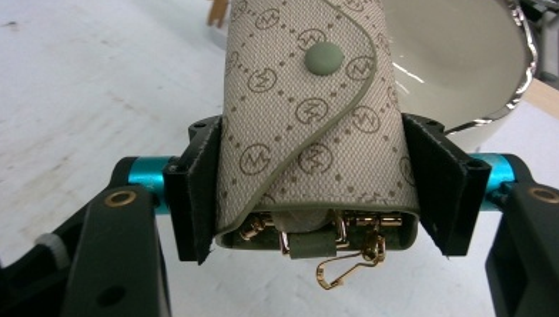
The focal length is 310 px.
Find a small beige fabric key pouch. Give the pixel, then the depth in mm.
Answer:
[310,104], 88 mm

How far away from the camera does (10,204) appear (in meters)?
0.186

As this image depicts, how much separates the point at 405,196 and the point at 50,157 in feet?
0.720

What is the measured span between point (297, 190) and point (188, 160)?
0.094 feet

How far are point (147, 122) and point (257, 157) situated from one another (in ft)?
0.553

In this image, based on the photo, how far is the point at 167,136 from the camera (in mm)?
223

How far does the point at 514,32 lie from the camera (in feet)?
0.525

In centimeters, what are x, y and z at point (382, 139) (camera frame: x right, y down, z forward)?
(2.9, -0.5, 8.7)

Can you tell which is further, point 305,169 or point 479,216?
point 479,216

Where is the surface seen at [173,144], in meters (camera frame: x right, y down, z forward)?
(-0.075, -0.010, 0.220)

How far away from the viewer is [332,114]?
8.6 centimetres

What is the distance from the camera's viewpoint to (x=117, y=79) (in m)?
0.243

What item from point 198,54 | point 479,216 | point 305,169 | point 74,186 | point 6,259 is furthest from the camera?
point 198,54

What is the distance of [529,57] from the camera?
0.512ft

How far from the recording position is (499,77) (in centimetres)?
16.5

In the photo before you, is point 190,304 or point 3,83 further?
point 3,83

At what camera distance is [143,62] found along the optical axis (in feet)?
0.836
